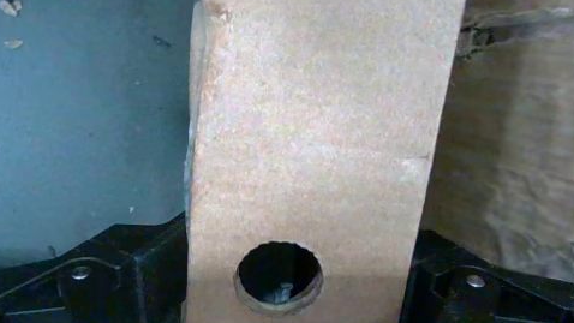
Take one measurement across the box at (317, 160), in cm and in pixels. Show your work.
True size ≈ 5.1 cm
Opposite edges: (193, 146), (429, 174)
Size in the image = sqrt((429 - 193)^2 + (174 - 146)^2) = 238 px
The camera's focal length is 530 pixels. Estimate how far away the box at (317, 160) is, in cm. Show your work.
Depth = focal length * true size / size in the image = 530 * 5.1 / 238 = 11.4 cm
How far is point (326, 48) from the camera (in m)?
0.11
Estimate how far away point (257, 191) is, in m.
0.11
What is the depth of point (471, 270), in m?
0.12
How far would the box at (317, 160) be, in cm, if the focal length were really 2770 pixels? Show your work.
Depth = focal length * true size / size in the image = 2770 * 5.1 / 238 = 59.4 cm
